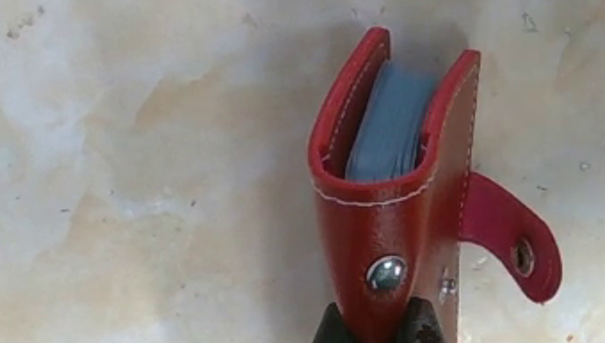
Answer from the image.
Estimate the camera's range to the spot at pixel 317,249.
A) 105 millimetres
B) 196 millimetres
B
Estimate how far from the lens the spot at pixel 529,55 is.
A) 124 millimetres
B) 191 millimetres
B
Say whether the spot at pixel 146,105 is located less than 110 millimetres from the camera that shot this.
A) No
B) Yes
A
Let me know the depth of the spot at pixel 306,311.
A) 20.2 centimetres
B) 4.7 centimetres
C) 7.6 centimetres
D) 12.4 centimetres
A
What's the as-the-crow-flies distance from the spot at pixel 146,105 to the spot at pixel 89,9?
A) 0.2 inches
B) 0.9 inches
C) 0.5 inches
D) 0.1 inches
B
